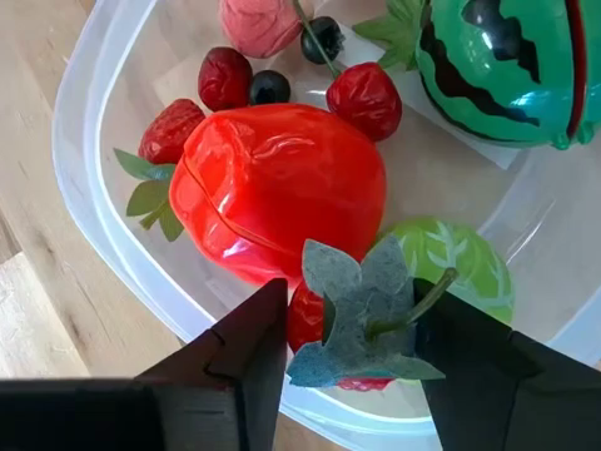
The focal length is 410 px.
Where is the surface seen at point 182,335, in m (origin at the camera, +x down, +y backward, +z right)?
(0.047, -0.175, -0.050)

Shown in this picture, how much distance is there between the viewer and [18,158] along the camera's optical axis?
0.188 metres

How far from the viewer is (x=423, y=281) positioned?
10.0 cm

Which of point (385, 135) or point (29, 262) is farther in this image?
point (29, 262)

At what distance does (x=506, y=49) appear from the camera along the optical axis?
9.6 centimetres

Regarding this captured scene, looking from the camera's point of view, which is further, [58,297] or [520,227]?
[58,297]

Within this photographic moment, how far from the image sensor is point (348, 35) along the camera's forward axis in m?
0.153

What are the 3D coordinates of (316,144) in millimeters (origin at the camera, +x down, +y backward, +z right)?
(-21, -105, 4)

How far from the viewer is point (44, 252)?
0.609 ft

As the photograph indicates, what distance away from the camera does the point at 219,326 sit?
0.076 metres

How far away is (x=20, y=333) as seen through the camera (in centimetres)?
18.7

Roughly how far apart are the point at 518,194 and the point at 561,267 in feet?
0.105

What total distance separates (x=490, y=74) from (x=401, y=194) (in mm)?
64

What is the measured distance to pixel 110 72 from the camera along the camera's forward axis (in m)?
0.180

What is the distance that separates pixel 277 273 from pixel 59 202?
13.0cm

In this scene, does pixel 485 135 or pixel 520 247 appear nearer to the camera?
pixel 485 135

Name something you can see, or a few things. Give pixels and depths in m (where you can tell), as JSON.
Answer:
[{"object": "green apple", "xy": [481, 273], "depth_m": 0.111}, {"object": "small red berry", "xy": [314, 317], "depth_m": 0.087}, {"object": "clear tupperware", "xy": [90, 149]}, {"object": "red apple", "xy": [278, 188], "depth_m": 0.100}, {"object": "striped melon", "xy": [541, 63], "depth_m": 0.094}, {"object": "grey-green leaf", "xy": [352, 295], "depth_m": 0.084}]

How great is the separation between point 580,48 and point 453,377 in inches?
3.13
